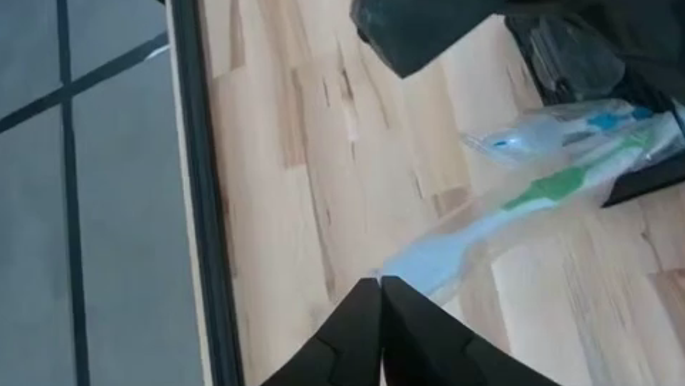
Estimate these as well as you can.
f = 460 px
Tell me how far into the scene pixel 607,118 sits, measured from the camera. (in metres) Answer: 0.215 metres
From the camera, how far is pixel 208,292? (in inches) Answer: 16.1 inches
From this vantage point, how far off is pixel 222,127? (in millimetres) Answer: 454 millimetres
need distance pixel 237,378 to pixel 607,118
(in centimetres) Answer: 34.2 centimetres
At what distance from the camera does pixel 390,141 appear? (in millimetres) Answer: 374 millimetres
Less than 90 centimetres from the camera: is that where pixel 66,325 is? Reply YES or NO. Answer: NO
